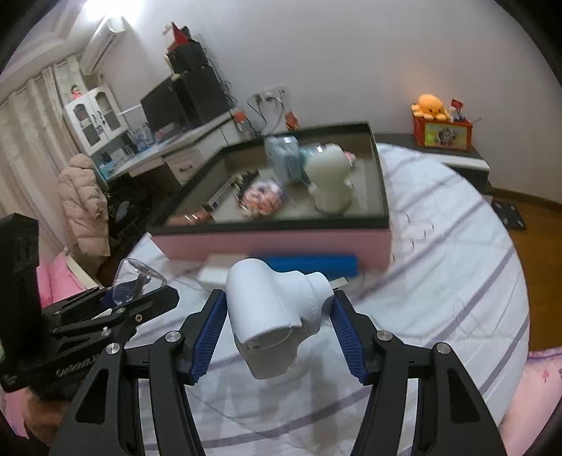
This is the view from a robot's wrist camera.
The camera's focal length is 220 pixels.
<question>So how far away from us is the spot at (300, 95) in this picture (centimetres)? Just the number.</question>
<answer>111.0</answer>
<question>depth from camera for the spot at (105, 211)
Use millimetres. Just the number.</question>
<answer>1331</answer>
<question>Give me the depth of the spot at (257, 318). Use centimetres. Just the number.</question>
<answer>8.5</answer>
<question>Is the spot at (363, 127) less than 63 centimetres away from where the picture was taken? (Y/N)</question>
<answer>Y</answer>
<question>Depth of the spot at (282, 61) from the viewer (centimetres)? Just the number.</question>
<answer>96.2</answer>
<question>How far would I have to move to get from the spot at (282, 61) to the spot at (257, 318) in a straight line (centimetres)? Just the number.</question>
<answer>140.8</answer>
